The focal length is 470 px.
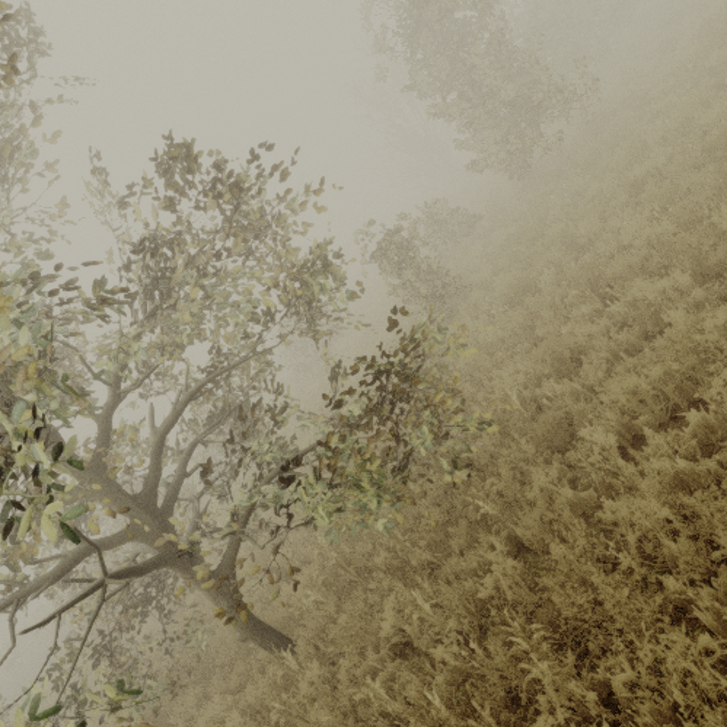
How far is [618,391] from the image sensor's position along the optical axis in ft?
15.7

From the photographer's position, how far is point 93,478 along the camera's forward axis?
5.60 meters

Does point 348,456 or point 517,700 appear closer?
point 517,700

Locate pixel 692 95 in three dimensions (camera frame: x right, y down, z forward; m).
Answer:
(6.30, -5.14, 9.22)

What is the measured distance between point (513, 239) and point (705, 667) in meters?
10.9

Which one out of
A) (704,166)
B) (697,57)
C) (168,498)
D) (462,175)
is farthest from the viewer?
(462,175)

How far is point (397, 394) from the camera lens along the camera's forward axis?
17.2 ft

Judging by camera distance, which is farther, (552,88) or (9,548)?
(552,88)

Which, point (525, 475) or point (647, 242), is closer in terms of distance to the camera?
point (525, 475)

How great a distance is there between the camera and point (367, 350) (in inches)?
624

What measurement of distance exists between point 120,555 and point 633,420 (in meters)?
18.5

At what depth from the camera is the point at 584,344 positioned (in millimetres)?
6205

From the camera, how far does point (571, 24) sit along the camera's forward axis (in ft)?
66.9

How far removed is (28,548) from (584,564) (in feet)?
14.6

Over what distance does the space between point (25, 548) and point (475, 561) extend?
4.15 m

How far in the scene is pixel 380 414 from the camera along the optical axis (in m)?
5.35

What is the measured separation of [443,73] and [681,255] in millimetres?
10177

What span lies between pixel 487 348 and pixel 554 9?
19.3m

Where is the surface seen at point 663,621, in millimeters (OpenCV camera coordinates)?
(2128, 1834, 3353)

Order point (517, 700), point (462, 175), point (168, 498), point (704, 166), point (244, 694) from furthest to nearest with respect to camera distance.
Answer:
point (462, 175) → point (704, 166) → point (244, 694) → point (168, 498) → point (517, 700)

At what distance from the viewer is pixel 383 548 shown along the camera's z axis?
20.1ft

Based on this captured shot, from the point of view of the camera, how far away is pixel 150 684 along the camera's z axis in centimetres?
685
